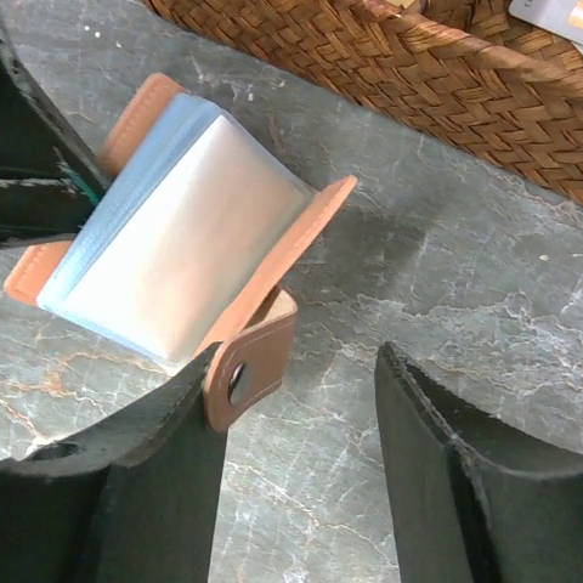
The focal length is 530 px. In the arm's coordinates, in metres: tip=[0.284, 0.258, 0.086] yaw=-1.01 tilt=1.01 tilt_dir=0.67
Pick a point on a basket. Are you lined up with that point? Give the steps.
Basket: at (480, 79)
Going straight down, the gripper lands at: (337, 352)
Offset right in the picture ≈ 0.053 m
Offset up in the picture ≈ 0.082 m
Picture right, in the arm's axes = (cos(yaw), sin(yaw)) = (cos(-1.01), sin(-1.01)) = (0.532, -0.847)
Picture up, in the arm's axes = (-sin(yaw), cos(yaw)) = (0.847, 0.532)
Move = offset right × picture right + offset up × picture up = 0.053 × (0.532, -0.847) + 0.082 × (0.847, 0.532) = (0.098, -0.001) m
Target = tip + move = (0.284, 0.258) + (0.098, -0.001) = (0.382, 0.257) m
Distance to move = √(0.098² + (-0.001)²) = 0.098 m
Lined up (within 0.02 m)? 0.098 ≥ 0.02, so no
